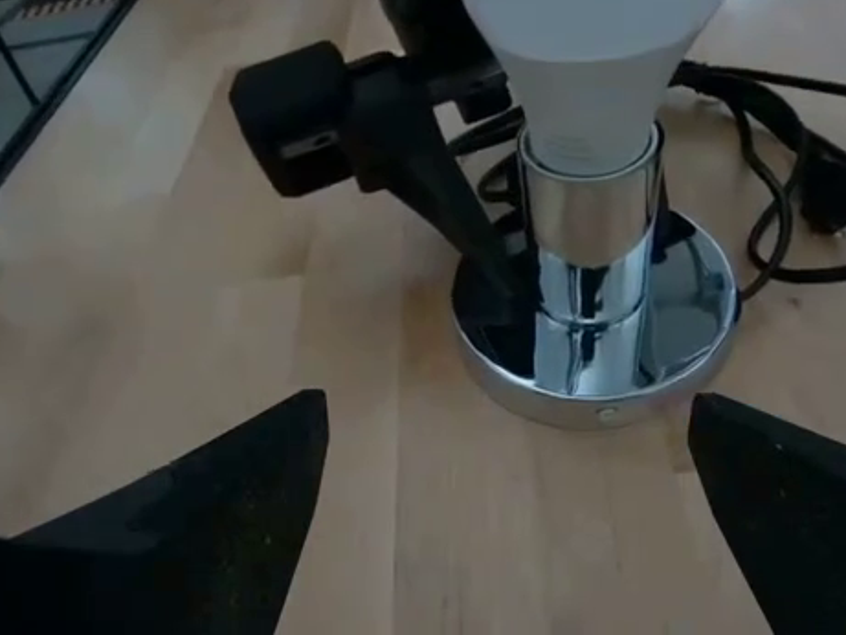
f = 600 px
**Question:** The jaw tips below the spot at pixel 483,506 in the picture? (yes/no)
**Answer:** no

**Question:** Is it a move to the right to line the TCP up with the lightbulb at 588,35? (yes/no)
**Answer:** yes

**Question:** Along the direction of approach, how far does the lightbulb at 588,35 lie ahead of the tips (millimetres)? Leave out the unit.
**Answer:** 29

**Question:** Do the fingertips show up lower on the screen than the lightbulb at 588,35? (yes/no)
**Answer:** yes

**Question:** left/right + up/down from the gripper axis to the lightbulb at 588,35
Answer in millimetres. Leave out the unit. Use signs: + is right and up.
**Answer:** 15, 64

